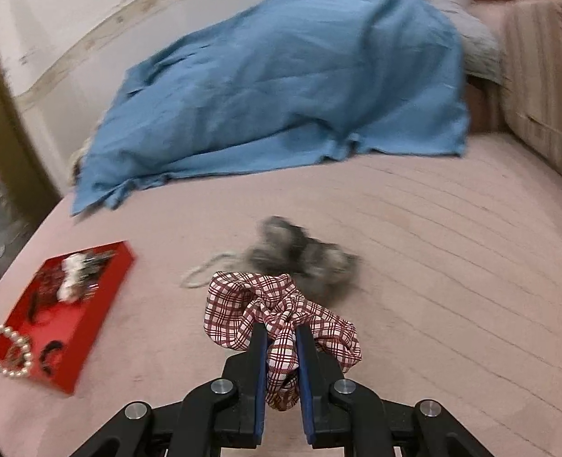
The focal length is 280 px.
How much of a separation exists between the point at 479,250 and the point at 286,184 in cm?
30.5

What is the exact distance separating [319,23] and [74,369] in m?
0.67

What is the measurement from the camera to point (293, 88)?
1.584ft

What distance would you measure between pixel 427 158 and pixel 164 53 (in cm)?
82.9

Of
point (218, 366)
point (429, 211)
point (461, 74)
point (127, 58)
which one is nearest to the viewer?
point (218, 366)

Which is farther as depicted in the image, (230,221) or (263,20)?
(263,20)

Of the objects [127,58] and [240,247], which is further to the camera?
[127,58]

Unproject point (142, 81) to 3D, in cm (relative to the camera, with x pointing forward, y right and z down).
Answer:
(75.1, -44.9, -49.7)

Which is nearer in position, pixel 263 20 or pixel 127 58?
pixel 263 20

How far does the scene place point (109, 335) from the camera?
0.889 feet

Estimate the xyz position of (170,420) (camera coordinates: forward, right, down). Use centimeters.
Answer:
(6.1, -3.2, 5.4)

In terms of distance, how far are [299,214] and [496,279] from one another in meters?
0.26

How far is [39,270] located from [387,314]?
54.7 cm

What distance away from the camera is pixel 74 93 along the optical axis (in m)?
0.84

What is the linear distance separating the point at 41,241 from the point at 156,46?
0.73m

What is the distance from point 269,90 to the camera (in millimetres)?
493

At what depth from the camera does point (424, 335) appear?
7.71 inches

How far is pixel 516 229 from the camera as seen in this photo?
0.25m

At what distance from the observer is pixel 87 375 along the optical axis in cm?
22.5

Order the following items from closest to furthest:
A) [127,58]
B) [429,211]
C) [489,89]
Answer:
[429,211]
[489,89]
[127,58]

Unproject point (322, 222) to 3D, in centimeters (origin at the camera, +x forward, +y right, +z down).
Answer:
(35.2, 5.3, -0.8)

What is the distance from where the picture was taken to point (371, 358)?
0.637ft

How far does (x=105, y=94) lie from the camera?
853 millimetres
